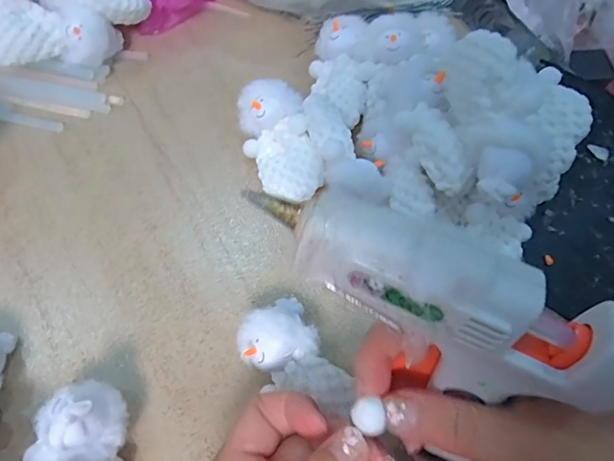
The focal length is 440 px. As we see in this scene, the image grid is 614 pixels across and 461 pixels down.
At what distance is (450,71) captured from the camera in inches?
10.29

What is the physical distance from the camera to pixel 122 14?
0.970 ft

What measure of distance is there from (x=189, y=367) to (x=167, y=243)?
79 mm

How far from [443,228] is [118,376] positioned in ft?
0.656

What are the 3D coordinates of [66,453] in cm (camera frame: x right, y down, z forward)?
(-11.1, 10.3, 19.4)

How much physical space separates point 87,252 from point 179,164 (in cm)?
8.4

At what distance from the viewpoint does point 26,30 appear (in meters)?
0.284

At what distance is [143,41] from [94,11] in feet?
0.157

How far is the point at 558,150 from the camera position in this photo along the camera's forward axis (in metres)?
0.260

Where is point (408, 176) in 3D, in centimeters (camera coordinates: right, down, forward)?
(6.1, -3.3, 27.5)

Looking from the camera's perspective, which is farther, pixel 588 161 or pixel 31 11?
pixel 588 161

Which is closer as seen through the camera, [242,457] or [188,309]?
[242,457]

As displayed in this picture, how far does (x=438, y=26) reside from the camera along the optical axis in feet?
1.085

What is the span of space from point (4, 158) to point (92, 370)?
16.2cm

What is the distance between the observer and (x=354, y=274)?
14.2cm

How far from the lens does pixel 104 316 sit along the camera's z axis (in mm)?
255

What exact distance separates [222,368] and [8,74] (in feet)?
0.860

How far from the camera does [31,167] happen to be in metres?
0.288

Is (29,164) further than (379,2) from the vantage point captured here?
No

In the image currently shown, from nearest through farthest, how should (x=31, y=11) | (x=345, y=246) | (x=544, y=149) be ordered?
(x=345, y=246) → (x=544, y=149) → (x=31, y=11)

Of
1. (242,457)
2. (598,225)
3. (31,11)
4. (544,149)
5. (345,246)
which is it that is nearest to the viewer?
(345,246)

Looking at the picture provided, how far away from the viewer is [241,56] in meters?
0.349

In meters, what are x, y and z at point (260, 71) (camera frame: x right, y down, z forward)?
(-0.037, -0.124, 0.344)
